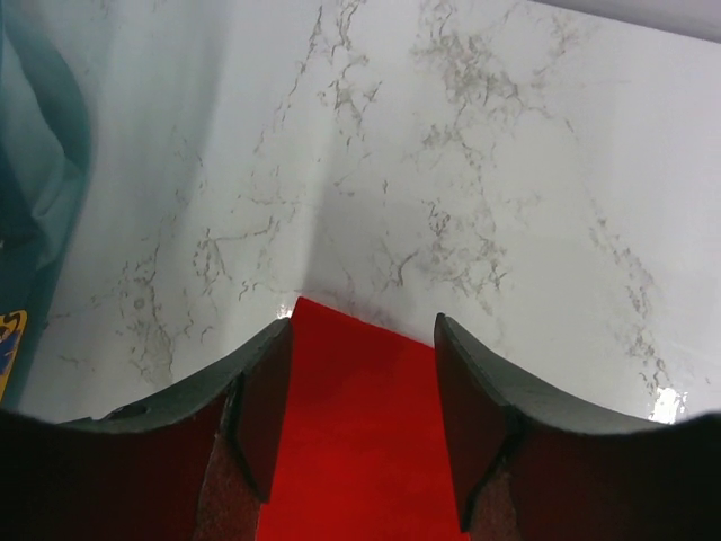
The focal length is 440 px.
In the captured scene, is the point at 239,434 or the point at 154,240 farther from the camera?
the point at 154,240

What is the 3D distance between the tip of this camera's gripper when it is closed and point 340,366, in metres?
0.026

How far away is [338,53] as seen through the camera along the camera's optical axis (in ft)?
0.527

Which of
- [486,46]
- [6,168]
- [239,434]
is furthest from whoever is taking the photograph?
[486,46]

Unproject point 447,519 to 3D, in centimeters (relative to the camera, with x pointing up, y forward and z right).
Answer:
(-9.5, 16.9, 3.1)

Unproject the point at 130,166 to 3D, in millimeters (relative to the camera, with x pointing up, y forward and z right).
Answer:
(40, 165, -89)

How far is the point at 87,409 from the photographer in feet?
0.563

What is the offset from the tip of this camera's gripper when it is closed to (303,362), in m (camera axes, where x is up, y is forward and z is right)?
(-0.016, 0.018, -0.022)

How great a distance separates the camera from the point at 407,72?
0.161 meters

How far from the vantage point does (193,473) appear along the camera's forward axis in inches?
2.54

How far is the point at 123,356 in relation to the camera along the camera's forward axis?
170 mm

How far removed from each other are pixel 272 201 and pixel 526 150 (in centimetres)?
9.6

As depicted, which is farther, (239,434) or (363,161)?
(363,161)

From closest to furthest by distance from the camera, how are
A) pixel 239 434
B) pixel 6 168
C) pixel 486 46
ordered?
pixel 239 434, pixel 6 168, pixel 486 46

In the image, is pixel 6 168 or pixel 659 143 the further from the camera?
pixel 659 143

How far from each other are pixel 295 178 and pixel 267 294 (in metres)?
0.045

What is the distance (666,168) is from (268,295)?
155mm

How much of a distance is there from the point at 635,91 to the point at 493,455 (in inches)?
5.78

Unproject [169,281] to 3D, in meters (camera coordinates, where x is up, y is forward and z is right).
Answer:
(-0.003, 0.167, -0.075)

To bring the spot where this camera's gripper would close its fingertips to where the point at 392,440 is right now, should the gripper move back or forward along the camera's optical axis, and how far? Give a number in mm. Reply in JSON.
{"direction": "forward", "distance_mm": 19}

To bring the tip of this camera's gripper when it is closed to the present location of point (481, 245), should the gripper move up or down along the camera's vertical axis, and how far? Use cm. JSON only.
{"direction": "up", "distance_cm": 2.9}

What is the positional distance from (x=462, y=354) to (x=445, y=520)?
0.319 feet

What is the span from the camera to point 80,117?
0.156 m

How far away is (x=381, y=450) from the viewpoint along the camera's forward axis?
16.9 cm

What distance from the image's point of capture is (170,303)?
0.168 m

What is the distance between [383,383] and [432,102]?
106mm

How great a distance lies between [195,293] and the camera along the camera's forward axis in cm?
16.8
